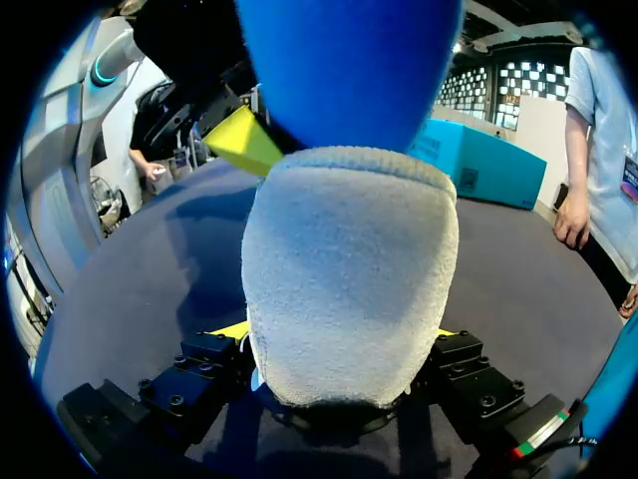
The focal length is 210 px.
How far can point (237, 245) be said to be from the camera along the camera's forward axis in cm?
21.1

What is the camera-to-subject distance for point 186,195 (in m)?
0.337

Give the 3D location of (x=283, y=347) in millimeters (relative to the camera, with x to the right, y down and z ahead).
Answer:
(-16, 33, 60)

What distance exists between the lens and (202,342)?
0.213 feet

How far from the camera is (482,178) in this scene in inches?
12.85

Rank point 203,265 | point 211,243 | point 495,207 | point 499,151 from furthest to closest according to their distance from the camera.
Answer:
point 495,207
point 499,151
point 211,243
point 203,265

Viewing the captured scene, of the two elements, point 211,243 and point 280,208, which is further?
point 211,243

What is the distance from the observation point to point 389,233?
54 millimetres

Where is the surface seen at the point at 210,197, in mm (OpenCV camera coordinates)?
(-218, -86, 322)

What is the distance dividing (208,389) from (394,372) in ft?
0.207

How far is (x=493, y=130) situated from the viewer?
410.7cm

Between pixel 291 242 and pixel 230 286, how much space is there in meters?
0.138

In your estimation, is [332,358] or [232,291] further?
[232,291]

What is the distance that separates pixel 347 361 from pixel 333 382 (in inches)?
0.41

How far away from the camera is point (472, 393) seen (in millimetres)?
43

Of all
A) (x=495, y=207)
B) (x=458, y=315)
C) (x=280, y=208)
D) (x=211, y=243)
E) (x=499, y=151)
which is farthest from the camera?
(x=495, y=207)

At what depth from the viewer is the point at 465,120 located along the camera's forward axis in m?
4.478

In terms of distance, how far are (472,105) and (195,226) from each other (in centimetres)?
722.9

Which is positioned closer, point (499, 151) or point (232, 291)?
point (232, 291)

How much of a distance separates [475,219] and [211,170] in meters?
0.612

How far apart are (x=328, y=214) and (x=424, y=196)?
2.8 cm

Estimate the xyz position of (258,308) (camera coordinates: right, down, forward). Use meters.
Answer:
(-0.023, 0.020, 0.061)

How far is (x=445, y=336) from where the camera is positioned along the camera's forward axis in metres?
0.078
